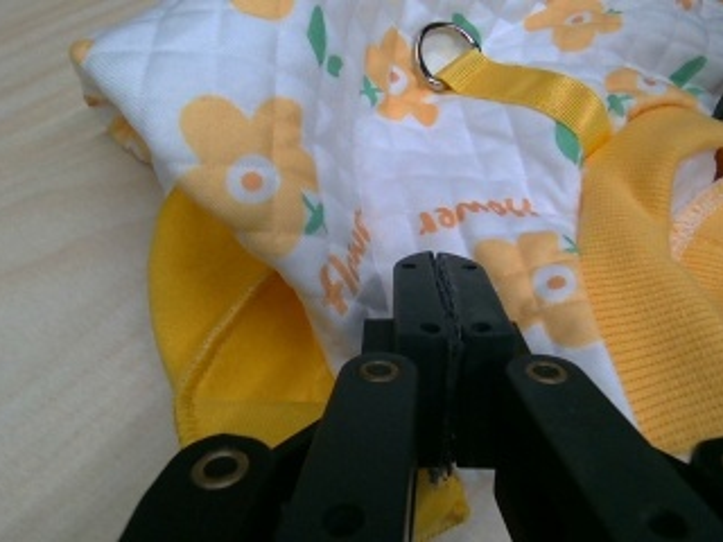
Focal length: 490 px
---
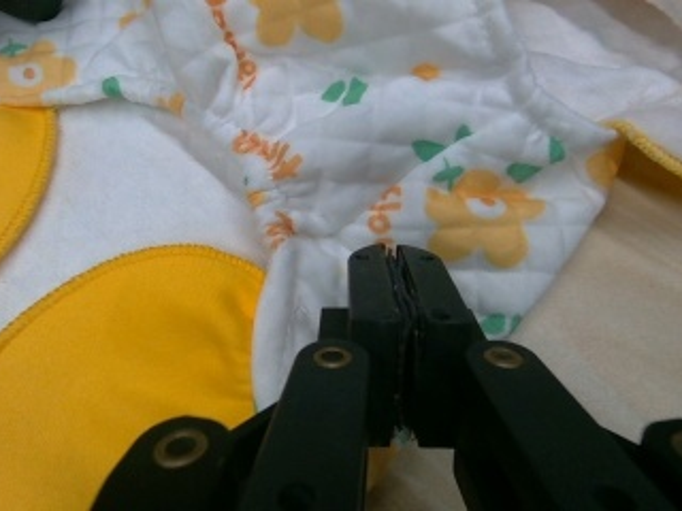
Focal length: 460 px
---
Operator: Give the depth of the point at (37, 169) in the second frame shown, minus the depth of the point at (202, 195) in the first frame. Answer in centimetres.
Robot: 4.5 centimeters
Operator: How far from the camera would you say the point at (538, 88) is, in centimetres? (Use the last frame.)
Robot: approximately 10.1 centimeters
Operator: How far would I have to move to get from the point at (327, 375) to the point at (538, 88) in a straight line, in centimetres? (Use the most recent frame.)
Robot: approximately 7.9 centimeters
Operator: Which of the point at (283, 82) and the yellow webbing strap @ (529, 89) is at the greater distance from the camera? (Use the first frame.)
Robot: the yellow webbing strap @ (529, 89)
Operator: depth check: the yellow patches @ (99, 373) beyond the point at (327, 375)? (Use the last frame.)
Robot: yes
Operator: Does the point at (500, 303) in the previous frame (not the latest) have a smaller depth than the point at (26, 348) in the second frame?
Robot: yes
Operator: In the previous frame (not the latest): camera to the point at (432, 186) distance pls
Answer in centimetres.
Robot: approximately 10.8 centimeters
